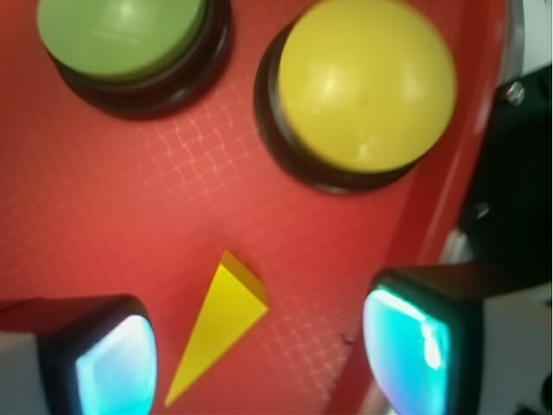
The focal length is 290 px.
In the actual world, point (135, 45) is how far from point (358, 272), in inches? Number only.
5.5
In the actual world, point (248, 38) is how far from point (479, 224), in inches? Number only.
5.6
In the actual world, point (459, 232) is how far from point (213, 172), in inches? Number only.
4.8
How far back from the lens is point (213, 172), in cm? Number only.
14.0
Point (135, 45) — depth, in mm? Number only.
104
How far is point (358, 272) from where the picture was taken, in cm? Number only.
14.3
